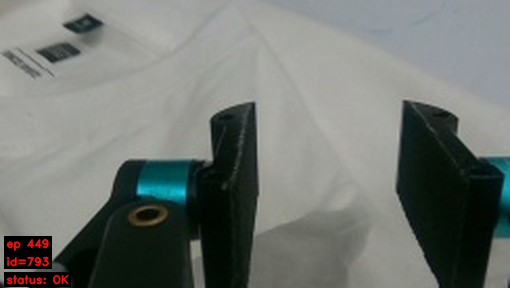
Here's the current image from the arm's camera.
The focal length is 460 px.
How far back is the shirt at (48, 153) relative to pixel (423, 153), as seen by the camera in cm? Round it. Around 10 centimeters deeper.
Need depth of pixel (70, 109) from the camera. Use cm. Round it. 21 centimeters.
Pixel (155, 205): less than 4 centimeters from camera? nope
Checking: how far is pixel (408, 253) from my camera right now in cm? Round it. Around 15 centimeters.
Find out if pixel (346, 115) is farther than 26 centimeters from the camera nope
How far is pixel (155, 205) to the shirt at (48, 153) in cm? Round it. Best guess: 14 centimeters.
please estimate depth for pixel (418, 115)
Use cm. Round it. About 10 centimeters.
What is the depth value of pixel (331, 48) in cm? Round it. Depth: 22 centimeters.
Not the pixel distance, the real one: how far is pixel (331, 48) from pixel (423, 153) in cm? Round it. Around 13 centimeters.
